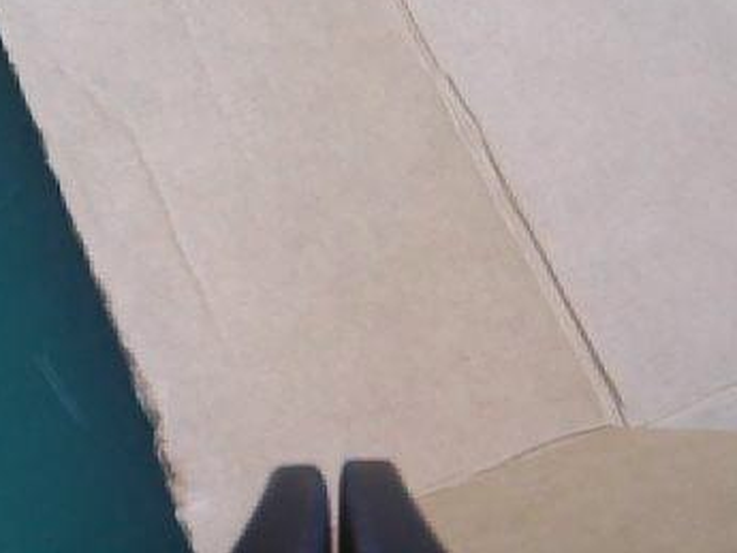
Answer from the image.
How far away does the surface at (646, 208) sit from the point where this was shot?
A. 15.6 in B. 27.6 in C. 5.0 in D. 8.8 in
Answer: D. 8.8 in
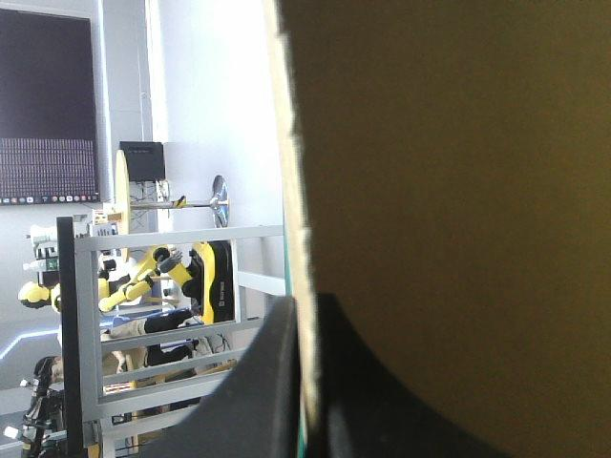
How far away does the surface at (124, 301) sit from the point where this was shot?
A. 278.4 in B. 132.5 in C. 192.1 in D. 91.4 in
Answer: B. 132.5 in
